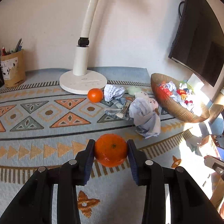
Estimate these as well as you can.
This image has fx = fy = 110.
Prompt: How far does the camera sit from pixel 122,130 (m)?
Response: 0.223 metres

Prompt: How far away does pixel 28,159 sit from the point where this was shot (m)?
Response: 0.123 metres

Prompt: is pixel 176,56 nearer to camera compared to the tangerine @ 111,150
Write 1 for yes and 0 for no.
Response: 0

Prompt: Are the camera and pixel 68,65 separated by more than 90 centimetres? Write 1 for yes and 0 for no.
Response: 0

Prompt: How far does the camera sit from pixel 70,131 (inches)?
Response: 7.4 inches

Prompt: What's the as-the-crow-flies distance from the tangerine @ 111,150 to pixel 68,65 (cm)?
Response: 38.6 centimetres

